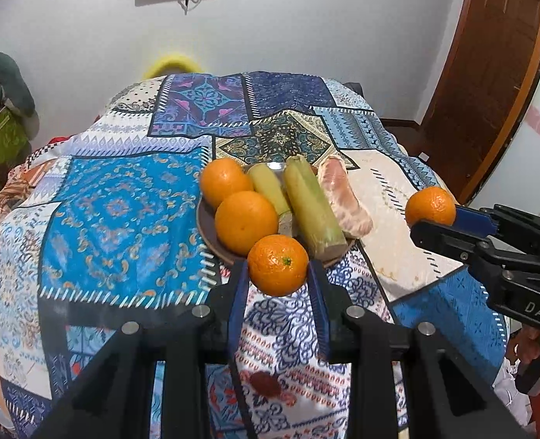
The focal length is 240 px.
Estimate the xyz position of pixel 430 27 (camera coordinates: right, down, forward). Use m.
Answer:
(1.258, -1.493, 1.090)

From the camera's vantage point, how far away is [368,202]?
1.073ft

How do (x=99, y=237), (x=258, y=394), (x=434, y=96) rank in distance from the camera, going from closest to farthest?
(x=258, y=394) < (x=99, y=237) < (x=434, y=96)

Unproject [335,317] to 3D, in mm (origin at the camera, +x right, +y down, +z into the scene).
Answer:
(23, 35, 78)

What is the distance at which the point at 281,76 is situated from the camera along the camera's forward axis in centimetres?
54.4

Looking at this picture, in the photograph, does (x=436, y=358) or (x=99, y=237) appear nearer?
(x=436, y=358)

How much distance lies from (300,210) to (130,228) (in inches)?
7.69

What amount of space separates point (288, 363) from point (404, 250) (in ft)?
0.677

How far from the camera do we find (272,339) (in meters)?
0.200

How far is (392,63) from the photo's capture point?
132.7 cm

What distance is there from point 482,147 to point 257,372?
210.7cm

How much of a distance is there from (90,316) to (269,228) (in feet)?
0.691

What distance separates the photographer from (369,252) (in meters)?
0.273

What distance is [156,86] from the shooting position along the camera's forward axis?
1.398 ft

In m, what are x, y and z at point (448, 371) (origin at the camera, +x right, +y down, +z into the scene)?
(0.054, 0.048, 0.047)

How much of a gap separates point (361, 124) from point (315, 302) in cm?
50.2

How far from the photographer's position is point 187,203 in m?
0.276

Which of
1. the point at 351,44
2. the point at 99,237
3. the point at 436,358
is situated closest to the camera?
the point at 436,358

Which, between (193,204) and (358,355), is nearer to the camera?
(358,355)

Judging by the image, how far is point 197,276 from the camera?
0.745ft

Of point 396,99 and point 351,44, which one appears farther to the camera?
point 396,99

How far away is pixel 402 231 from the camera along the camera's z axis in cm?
29.9

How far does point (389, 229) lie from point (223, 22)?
1.227 meters
